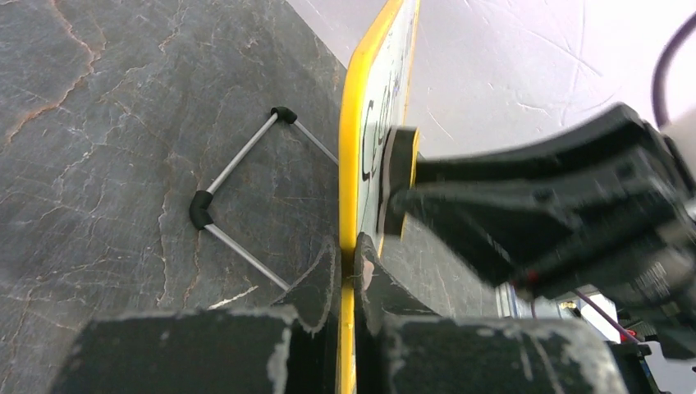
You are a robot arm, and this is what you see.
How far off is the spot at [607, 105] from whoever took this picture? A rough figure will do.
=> 500 mm
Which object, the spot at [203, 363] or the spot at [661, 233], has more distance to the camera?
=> the spot at [661, 233]
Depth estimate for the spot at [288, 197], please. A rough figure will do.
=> 293 mm
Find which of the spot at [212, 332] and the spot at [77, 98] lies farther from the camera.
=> the spot at [77, 98]
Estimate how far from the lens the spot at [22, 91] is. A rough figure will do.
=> 179 mm
